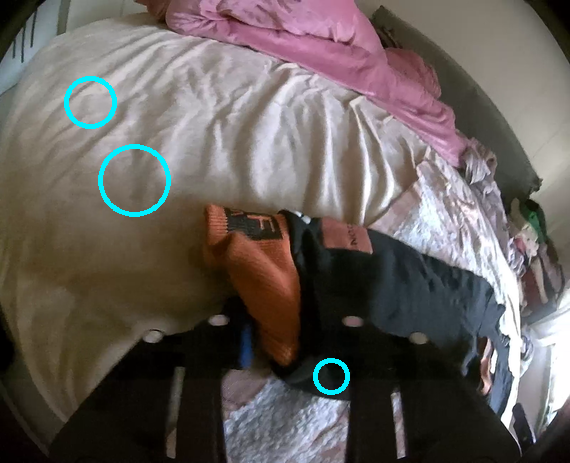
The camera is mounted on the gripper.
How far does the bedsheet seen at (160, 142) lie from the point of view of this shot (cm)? Its depth is about 13.8 centimetres.
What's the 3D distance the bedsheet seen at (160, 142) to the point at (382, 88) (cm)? It comes to 61.6 centimetres.
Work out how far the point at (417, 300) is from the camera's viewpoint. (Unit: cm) The depth is 15.0 centimetres.
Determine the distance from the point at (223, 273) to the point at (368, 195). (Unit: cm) ~16.3 centimetres
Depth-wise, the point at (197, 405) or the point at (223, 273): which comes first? Pretty sure it's the point at (197, 405).
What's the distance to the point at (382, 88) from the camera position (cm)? Its depth is about 49.3 centimetres.
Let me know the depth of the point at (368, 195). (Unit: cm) The point at (368, 195) sits about 21.0 centimetres away.
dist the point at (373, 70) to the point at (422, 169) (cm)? Roughly 34.4 centimetres.
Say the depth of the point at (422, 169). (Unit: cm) Looks like 36.8 centimetres.
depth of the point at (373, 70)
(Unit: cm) Somewhere near 46.6 centimetres.
